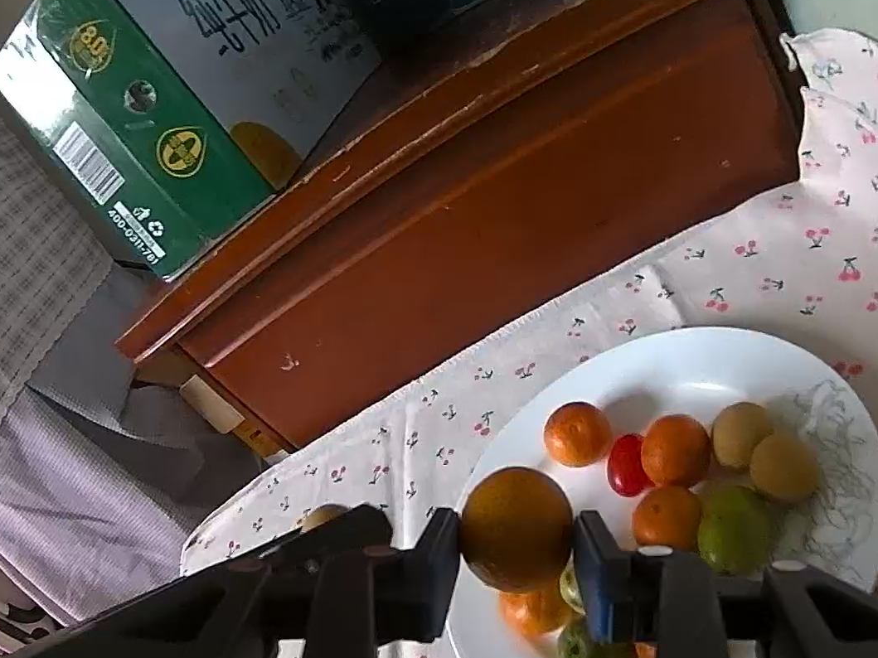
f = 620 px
Is the small orange at (676, 448) more than 0.01 m in width? Format: JSON
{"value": true}
quick one: in the image, would the red cherry tomato at (625, 471) go down or up to get to the white plate at (694, 370)? Format: JSON
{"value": "up"}
Which way should someone move the white plate at (694, 370) so it appears centred left-to-right in the photo, with the camera unchanged? Format: JSON
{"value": "left"}
As the camera sees it, how much left or right, up or down, and forward or back does the white plate at (694, 370) need to travel to get to the small orange at (676, 448)? In metres, please. Count right and up and forward as positive. Format: JSON
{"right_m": -0.022, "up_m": -0.033, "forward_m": -0.048}
